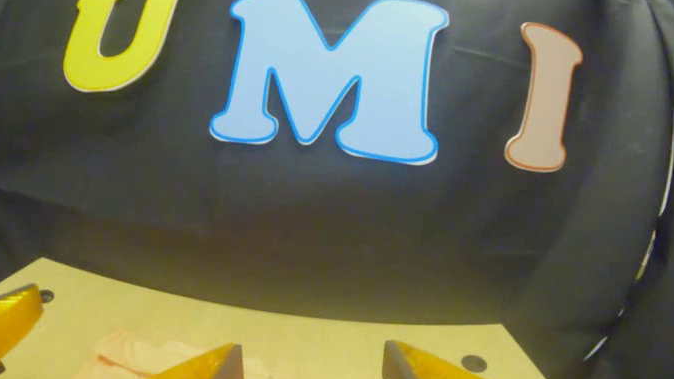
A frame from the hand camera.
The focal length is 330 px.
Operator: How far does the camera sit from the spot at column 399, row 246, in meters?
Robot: about 0.520 m
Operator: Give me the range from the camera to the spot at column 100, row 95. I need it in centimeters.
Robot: about 43.1 cm
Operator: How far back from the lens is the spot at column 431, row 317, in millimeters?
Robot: about 581 mm
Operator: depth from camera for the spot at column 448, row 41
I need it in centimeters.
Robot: about 42.4 cm
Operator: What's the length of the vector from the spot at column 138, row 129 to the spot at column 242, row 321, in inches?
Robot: about 16.8 in
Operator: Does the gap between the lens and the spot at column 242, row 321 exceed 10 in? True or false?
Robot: true
